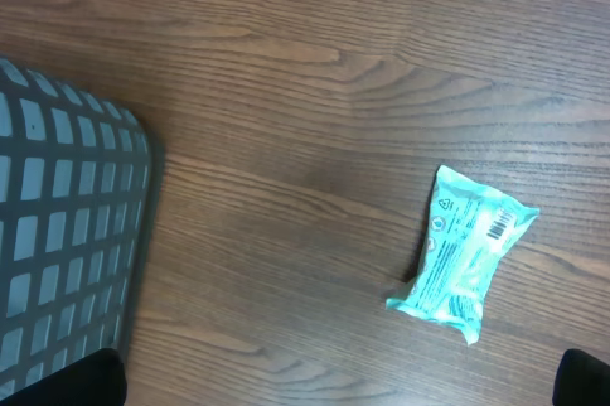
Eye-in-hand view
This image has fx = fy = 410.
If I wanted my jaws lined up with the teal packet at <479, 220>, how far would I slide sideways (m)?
Right by 0.118 m
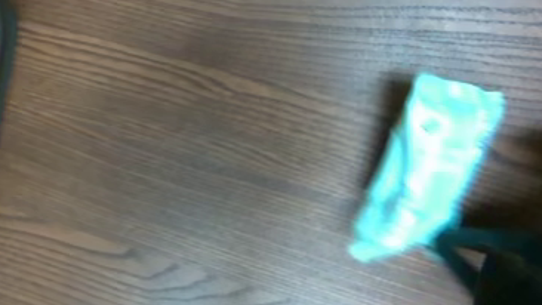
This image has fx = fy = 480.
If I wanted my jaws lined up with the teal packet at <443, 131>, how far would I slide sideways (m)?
Right by 0.151 m
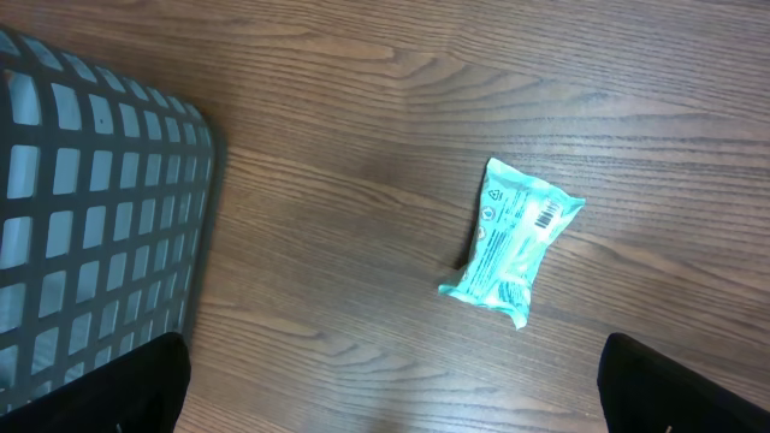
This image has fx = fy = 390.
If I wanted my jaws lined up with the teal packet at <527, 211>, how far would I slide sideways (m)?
Right by 0.118 m
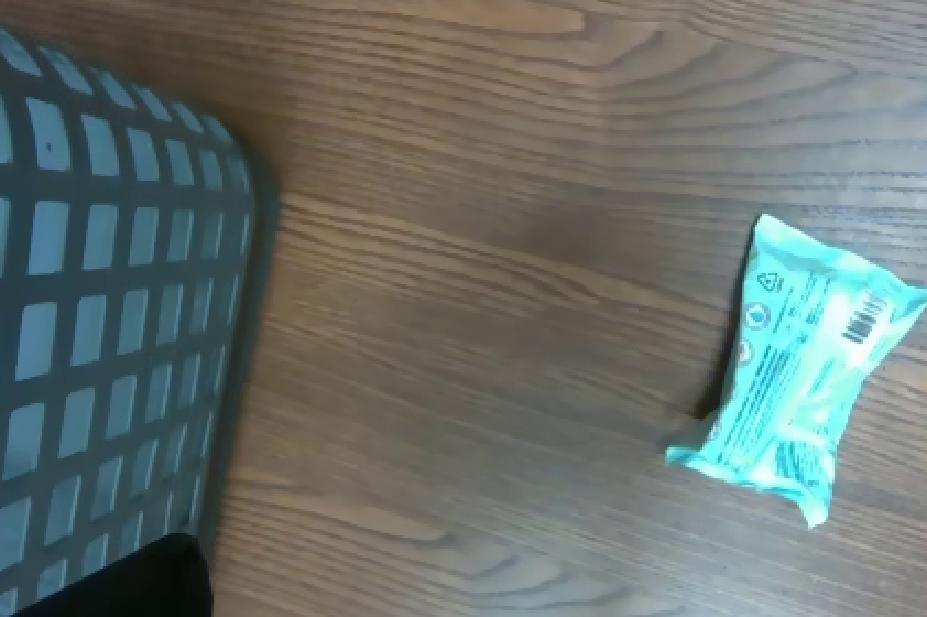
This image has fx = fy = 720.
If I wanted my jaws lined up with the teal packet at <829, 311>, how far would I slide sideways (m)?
Right by 0.118 m
